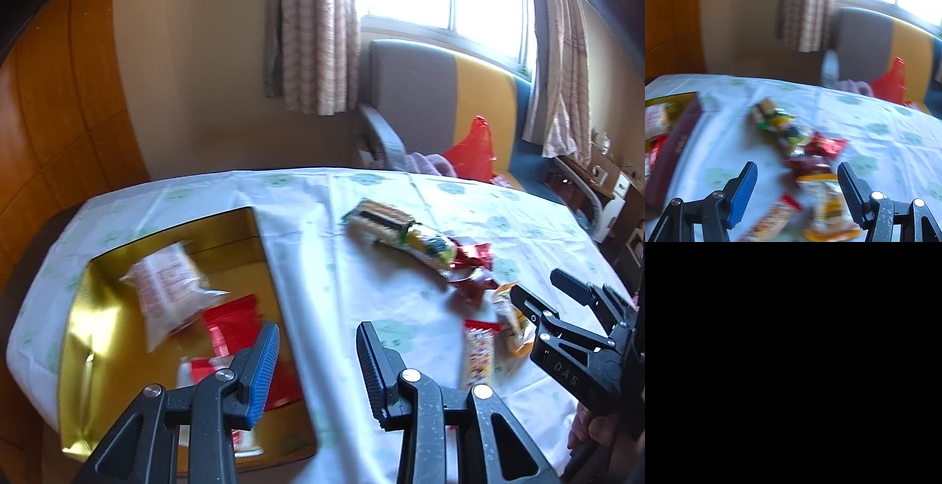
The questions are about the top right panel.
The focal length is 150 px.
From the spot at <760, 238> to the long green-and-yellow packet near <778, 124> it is 19 centimetres.
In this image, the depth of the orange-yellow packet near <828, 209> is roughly 15 centimetres.
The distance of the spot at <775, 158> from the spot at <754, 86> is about 26 centimetres.
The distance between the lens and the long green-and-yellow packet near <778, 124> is 27 centimetres.
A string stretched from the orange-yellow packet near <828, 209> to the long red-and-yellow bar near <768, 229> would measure 7 centimetres.
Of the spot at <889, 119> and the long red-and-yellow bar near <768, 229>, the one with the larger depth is the spot at <889, 119>.
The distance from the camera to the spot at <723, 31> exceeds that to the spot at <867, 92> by 70 centimetres.
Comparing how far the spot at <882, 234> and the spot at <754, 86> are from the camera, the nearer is the spot at <882, 234>.
